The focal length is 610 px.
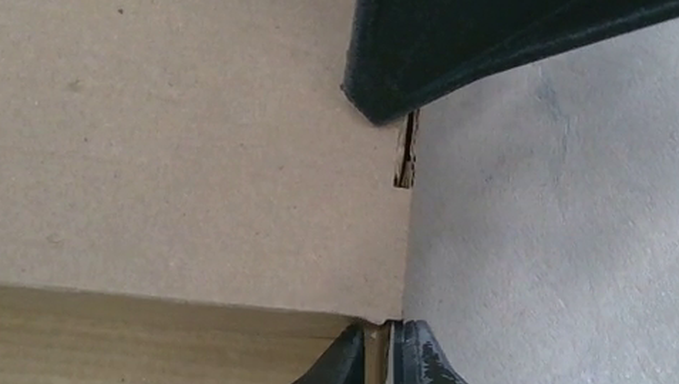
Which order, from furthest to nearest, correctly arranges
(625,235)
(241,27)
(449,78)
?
(625,235), (241,27), (449,78)

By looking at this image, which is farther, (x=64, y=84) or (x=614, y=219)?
(x=614, y=219)

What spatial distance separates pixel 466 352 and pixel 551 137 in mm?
75

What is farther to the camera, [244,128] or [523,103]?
[523,103]

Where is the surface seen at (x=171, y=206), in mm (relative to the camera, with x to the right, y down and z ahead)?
(-36, 3, 137)

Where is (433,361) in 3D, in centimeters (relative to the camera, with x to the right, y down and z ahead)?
(1.7, 3.1, 11.1)

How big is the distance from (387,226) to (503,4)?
0.172ft

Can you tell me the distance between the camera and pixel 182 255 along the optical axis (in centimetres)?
13.5

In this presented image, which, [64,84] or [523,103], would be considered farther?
[523,103]

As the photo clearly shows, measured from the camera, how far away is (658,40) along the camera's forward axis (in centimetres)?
20.4

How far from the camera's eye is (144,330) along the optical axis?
0.602 feet

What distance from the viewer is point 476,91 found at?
0.199 meters

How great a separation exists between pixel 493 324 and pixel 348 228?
2.84 inches

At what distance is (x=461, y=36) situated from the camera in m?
0.120

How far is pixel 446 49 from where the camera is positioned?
0.123m

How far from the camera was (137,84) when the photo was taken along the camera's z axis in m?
0.144

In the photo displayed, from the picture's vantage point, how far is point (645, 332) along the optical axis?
18.1 cm

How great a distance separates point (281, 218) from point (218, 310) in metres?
0.029

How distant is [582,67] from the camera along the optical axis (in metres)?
0.201

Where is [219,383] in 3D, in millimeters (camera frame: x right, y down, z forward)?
(-34, 55, 177)

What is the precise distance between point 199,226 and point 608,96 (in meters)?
0.142

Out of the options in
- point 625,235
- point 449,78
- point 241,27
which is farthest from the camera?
point 625,235

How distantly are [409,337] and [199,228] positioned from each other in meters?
0.051
